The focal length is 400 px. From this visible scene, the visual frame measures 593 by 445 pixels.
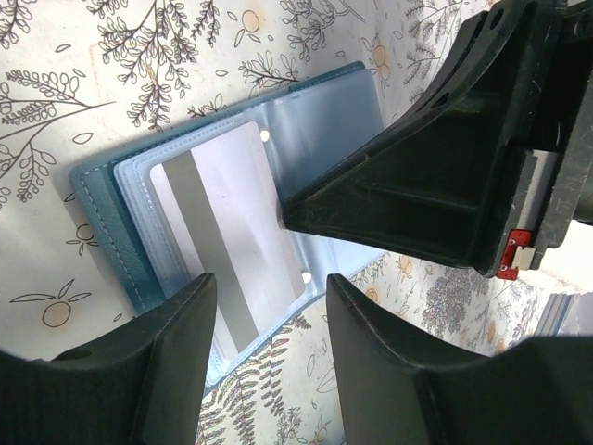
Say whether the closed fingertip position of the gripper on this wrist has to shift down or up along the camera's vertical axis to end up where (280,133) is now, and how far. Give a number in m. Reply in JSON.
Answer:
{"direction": "up", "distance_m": 0.059}

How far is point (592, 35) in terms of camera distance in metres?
0.129

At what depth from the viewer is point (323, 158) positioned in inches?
7.54

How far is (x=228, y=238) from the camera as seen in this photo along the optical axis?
6.16 inches

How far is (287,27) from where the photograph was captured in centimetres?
18.2

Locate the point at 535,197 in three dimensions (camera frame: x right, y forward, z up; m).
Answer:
(0.086, 0.147, 0.009)

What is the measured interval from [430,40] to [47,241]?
258mm

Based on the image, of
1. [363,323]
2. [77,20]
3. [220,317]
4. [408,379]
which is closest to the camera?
[408,379]

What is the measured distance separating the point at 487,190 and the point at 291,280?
0.090 meters

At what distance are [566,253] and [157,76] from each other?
40.1cm

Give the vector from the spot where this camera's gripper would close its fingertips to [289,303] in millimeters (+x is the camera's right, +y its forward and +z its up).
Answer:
(6, 38, -18)

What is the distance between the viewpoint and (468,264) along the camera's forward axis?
0.529 feet

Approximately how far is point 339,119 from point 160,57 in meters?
0.088

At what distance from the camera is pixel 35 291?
11.9 cm

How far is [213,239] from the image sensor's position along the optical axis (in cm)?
15.1

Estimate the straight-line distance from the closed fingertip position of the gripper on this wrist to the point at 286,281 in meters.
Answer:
0.036

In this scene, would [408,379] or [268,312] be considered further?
[268,312]

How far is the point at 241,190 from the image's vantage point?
0.160 m

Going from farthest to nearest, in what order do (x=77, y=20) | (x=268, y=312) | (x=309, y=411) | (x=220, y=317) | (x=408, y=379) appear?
(x=309, y=411) → (x=268, y=312) → (x=220, y=317) → (x=77, y=20) → (x=408, y=379)

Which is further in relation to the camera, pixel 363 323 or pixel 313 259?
pixel 313 259

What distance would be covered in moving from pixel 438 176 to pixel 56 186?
0.141m

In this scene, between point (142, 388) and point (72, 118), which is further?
point (72, 118)

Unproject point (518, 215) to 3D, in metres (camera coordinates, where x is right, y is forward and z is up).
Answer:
(0.081, 0.149, 0.003)

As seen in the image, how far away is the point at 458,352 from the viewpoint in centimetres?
7.5

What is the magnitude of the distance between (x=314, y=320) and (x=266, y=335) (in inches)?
1.65

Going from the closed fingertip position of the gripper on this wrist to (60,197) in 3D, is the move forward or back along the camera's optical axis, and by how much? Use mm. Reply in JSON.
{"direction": "back", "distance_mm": 27}

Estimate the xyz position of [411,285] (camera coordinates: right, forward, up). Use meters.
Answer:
(0.080, 0.281, -0.044)
